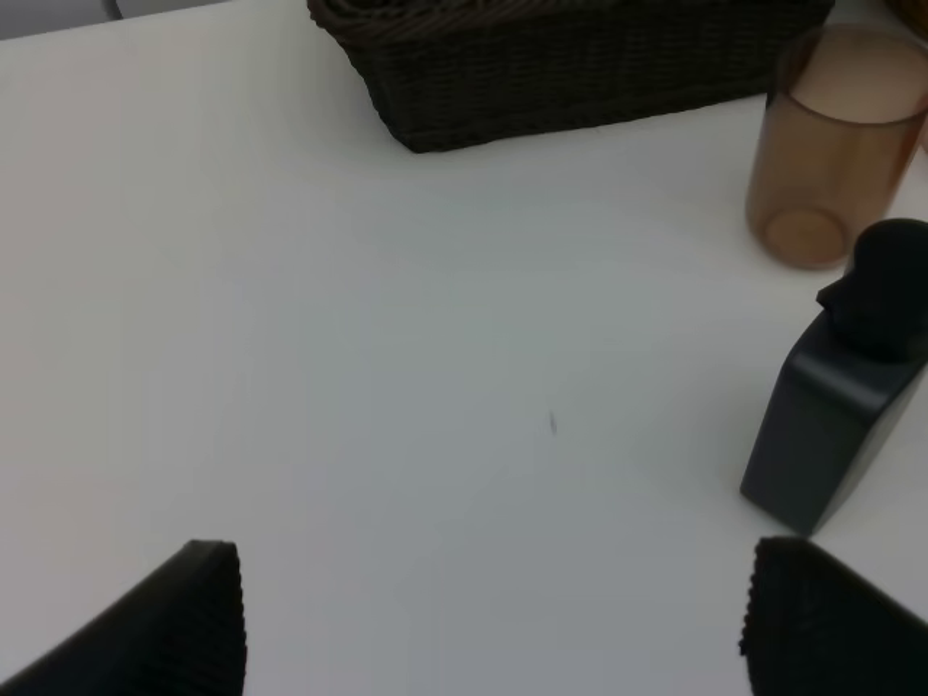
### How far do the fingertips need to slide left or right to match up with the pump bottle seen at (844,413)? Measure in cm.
right by 11.5 cm

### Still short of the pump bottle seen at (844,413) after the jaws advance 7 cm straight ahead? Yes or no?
yes

